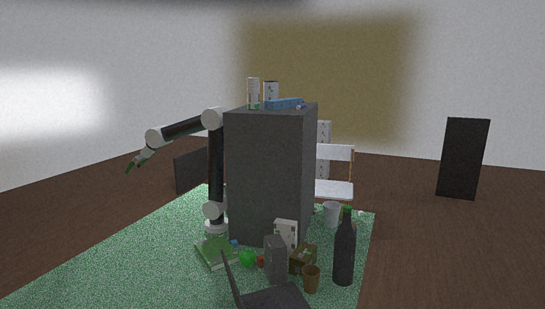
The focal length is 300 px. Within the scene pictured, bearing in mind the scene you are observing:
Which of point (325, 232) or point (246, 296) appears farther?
point (325, 232)

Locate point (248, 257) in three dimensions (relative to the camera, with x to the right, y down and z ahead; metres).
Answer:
(-0.094, 0.403, 1.154)

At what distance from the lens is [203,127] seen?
51.81 inches

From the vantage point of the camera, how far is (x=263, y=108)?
129.6cm

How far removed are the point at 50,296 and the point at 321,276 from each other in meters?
0.969

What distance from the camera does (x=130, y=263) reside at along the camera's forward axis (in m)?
1.207

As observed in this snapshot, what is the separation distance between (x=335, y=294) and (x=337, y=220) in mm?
468

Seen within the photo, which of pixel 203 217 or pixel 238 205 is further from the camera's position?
pixel 203 217

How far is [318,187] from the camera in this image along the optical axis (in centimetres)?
290.6

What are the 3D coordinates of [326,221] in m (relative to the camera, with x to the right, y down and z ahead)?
(0.268, 0.335, 1.473)

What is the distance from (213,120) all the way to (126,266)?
2.249 feet

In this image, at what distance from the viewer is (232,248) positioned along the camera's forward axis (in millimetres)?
1264

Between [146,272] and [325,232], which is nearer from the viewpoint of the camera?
[146,272]

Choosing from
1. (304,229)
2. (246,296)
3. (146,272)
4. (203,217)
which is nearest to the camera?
(246,296)

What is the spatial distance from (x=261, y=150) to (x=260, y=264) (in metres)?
0.451

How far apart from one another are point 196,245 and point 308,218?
1.815ft

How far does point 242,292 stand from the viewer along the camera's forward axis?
3.439ft

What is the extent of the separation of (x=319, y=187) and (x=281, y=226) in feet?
5.785

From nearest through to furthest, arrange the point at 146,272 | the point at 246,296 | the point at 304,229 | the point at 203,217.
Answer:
1. the point at 246,296
2. the point at 146,272
3. the point at 304,229
4. the point at 203,217

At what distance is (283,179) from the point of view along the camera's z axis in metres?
1.186

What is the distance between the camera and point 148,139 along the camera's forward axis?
1406 mm

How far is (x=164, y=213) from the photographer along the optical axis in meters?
1.625

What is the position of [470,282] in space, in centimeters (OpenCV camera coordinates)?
(152.8, 98.3, 227.6)
